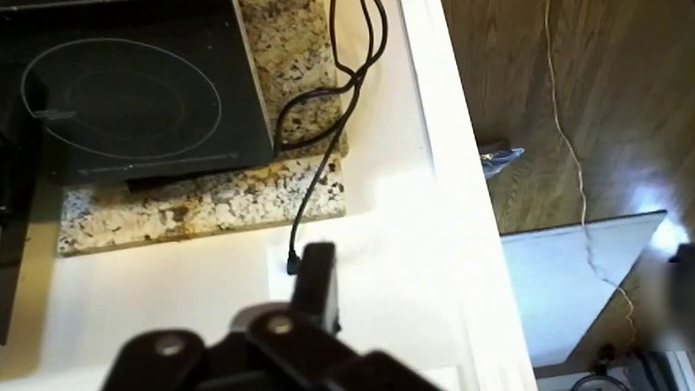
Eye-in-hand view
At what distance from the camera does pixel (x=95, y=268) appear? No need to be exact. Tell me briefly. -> Pixel (x=95, y=268) sits 0.91 m from the camera.
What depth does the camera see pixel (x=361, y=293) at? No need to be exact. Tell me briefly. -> The photo places pixel (x=361, y=293) at a depth of 0.85 m.
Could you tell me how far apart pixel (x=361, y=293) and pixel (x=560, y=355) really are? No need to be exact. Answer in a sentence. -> Pixel (x=560, y=355) lies at a distance from pixel (x=361, y=293) of about 5.13 m.
